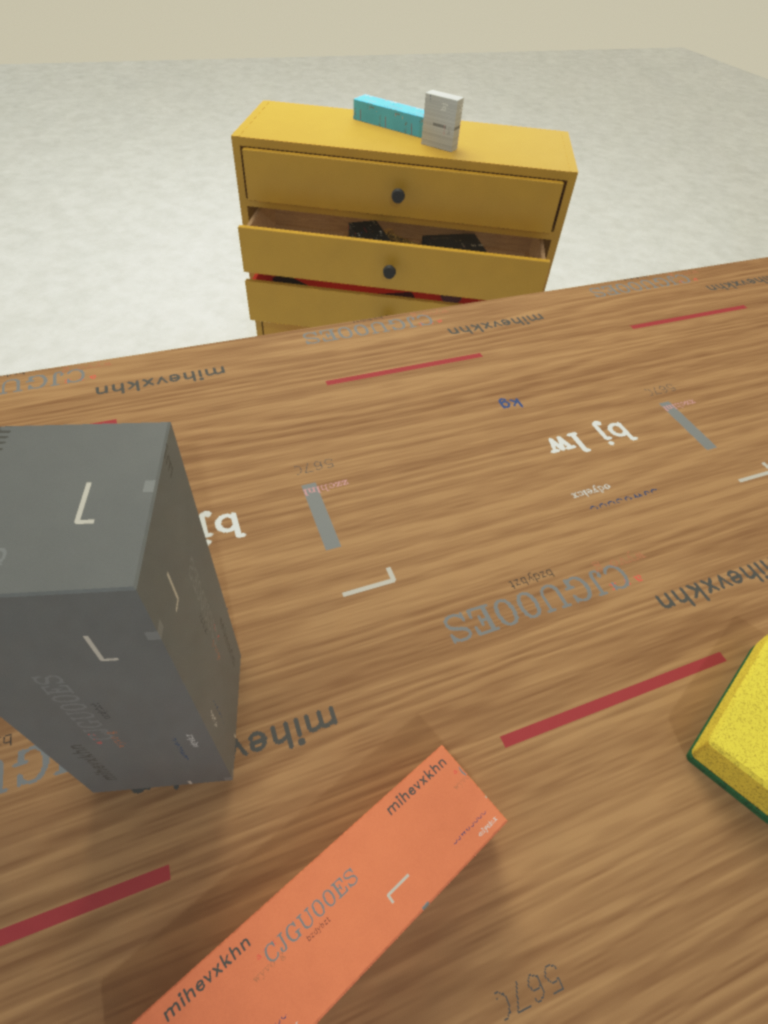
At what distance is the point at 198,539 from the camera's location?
24.9 cm

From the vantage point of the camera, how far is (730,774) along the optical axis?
0.309 metres

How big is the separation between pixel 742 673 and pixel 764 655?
0.017 metres

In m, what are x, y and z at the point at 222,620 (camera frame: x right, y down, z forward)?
(-0.084, 0.057, 0.298)

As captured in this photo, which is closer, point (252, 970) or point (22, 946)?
point (252, 970)

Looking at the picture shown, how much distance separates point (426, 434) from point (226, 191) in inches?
94.94

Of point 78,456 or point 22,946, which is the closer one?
point 78,456

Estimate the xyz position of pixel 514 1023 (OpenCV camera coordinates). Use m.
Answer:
(0.057, 0.225, 0.251)

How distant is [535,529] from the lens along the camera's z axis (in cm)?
43.5

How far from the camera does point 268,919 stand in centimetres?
24.1

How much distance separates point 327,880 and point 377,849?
0.082 ft

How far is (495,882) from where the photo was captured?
28.5 cm

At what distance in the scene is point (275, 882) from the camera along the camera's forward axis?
28.0cm

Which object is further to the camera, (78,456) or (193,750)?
(193,750)

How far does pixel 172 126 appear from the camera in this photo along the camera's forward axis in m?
2.891

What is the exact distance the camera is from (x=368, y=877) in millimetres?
253

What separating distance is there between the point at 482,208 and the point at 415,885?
123.3cm
